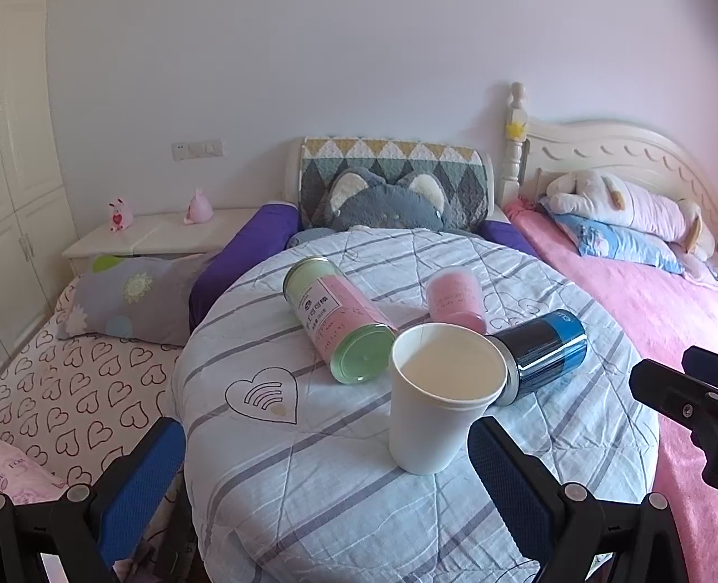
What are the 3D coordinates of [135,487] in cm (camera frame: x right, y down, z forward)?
(-5.7, 5.0, 6.3)

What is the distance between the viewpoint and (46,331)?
3.044ft

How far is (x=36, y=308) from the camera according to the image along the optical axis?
3.936 feet

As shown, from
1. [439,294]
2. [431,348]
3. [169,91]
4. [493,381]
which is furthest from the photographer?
[169,91]

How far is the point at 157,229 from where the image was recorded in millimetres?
1261

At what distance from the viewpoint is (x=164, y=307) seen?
0.920 meters

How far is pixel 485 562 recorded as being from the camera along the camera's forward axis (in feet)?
0.523

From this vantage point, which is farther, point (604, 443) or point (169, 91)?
point (169, 91)

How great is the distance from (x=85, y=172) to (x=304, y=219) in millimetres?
1301

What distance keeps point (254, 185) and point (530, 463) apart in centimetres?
145.8

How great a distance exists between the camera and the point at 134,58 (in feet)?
3.357

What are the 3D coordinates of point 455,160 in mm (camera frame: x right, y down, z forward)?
(351, -473, 1136)

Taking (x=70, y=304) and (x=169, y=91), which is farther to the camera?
(x=169, y=91)

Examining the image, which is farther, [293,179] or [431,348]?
[293,179]

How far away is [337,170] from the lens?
113.2 cm

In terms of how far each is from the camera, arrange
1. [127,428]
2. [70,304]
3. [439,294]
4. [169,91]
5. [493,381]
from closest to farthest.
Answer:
1. [493,381]
2. [439,294]
3. [127,428]
4. [70,304]
5. [169,91]

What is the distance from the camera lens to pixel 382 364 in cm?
29.8

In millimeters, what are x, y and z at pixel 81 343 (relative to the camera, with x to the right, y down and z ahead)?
(-952, 162, 890)

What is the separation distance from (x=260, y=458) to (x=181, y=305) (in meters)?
0.835

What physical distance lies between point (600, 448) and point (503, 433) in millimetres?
234

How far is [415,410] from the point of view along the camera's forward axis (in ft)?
0.595

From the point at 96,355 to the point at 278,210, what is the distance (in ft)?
2.548

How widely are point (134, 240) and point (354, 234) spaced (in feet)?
3.617
